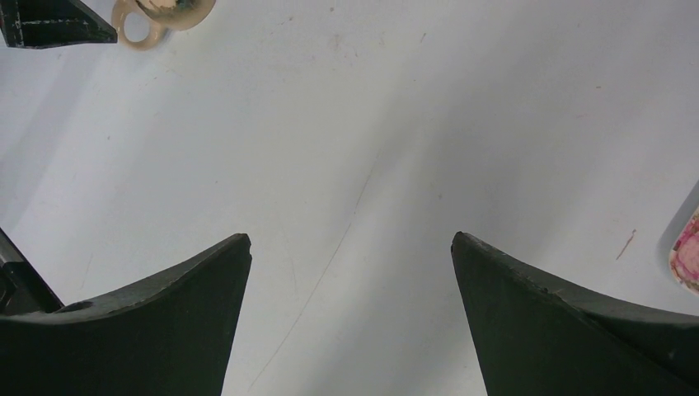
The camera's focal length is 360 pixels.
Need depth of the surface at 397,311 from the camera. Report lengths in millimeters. 303
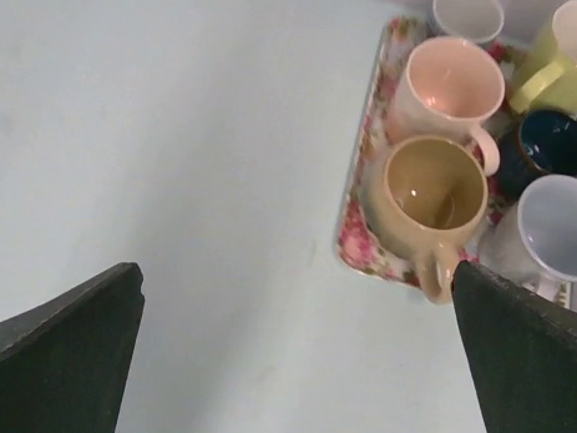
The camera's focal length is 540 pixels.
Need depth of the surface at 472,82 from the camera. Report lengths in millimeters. 479
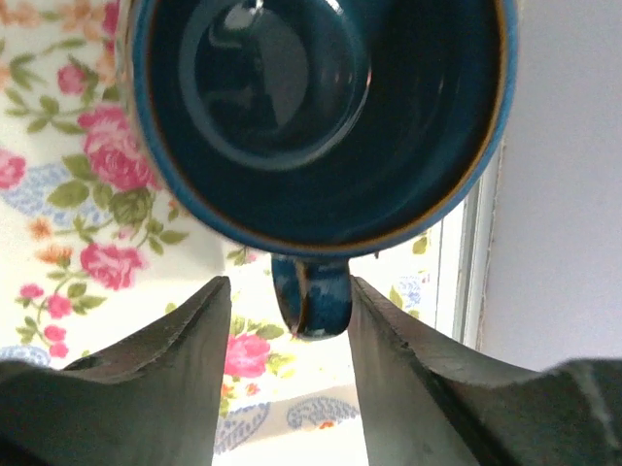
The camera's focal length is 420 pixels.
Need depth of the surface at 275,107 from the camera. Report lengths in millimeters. 126
